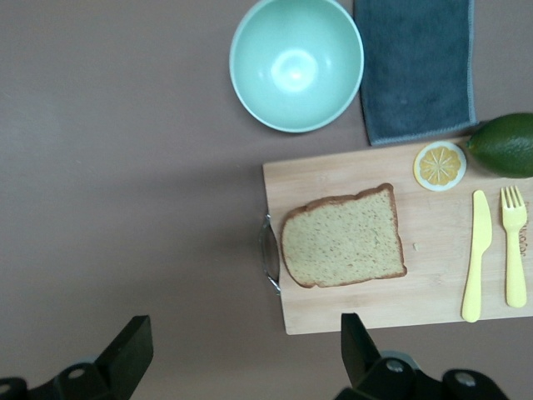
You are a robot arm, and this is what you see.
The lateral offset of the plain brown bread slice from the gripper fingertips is 10.3 centimetres to the right.
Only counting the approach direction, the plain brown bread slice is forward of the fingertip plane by 22.3 centimetres.
